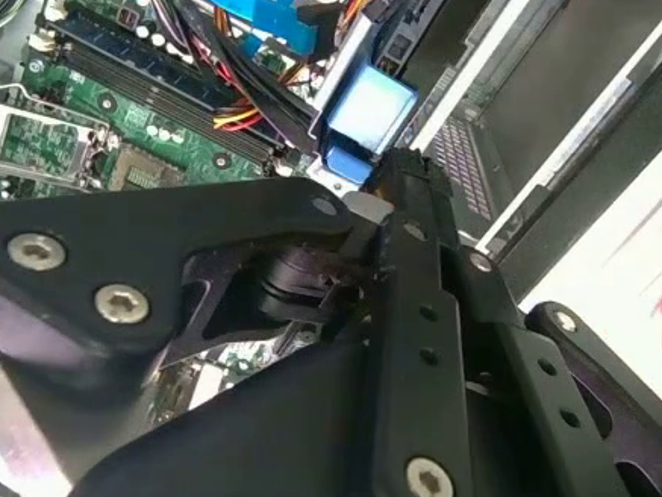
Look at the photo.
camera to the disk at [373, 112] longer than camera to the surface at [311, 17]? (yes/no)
yes
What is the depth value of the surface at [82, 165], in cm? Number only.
38.3
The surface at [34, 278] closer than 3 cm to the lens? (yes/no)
no
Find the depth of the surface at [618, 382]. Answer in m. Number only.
0.103
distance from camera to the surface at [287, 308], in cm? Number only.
11.0
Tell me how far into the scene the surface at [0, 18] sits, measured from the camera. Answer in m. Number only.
0.336
